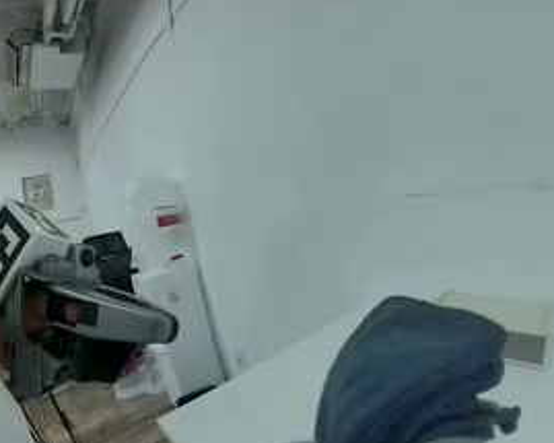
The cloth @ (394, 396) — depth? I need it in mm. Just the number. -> 61
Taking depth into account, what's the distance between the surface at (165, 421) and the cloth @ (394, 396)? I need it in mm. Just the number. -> 538
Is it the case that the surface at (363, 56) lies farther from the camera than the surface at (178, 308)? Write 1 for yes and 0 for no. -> 0
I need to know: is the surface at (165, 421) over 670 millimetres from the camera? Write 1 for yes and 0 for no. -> 0
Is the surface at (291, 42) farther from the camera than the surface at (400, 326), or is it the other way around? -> surface at (291, 42)
